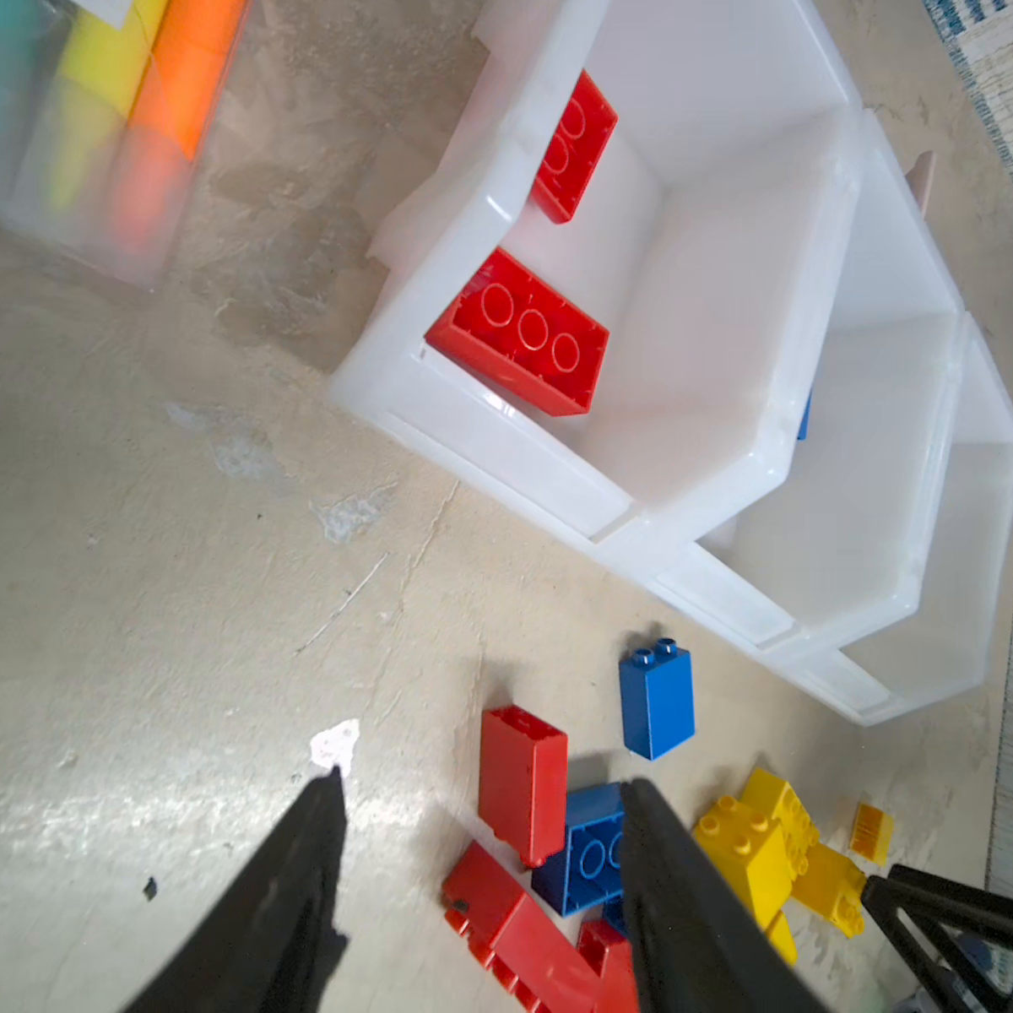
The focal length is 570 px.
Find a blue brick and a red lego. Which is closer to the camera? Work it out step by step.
Blue brick: pixel (656, 673), depth ≈ 25.0 cm
Red lego: pixel (521, 947), depth ≈ 19.1 cm
Depths: 19.1 < 25.0
Closer: red lego
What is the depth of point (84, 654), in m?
0.15
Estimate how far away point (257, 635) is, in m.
0.17
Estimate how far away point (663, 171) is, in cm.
25.5
